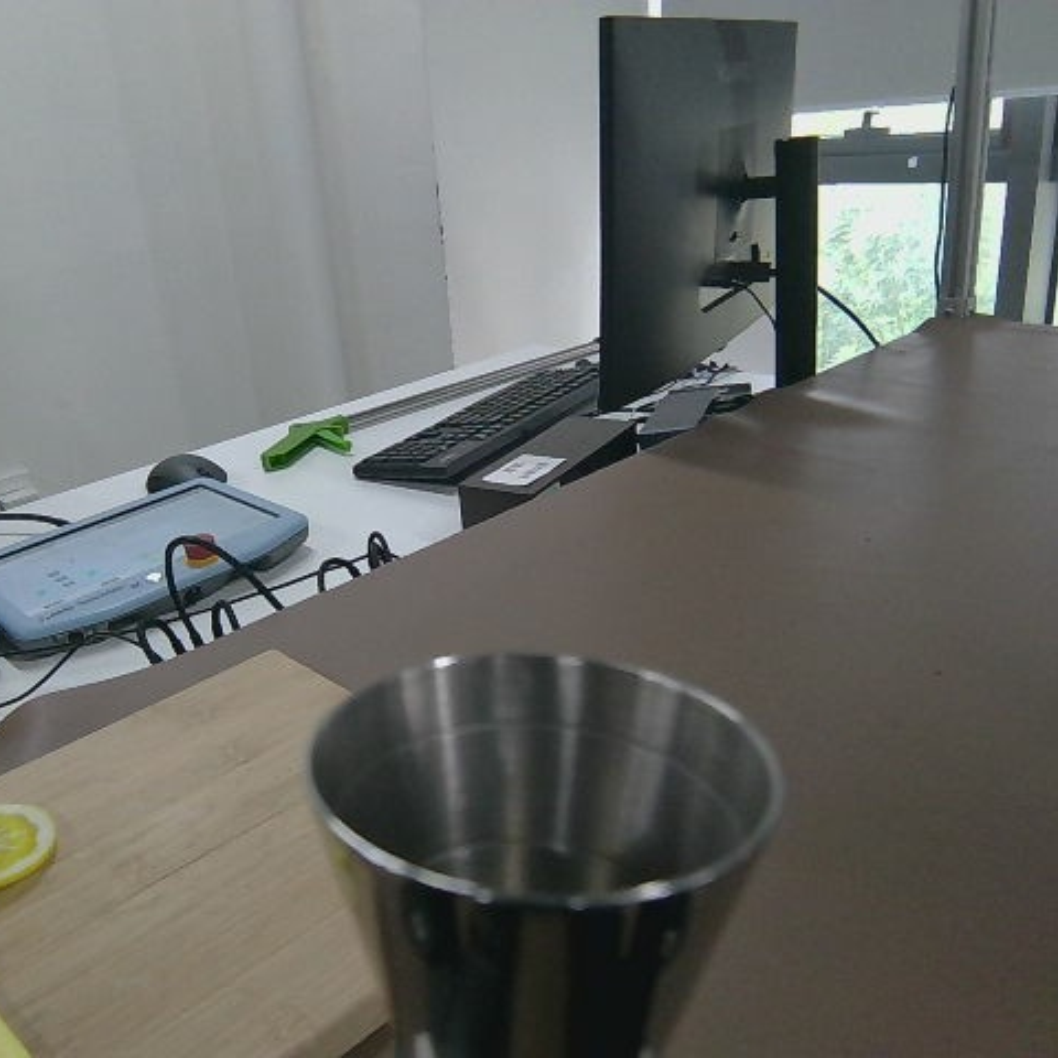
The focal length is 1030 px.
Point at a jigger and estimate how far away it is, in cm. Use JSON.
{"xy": [510, 902], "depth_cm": 16.6}
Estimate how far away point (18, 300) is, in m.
2.400
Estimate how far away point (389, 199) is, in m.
2.361
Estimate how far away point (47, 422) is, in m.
2.510
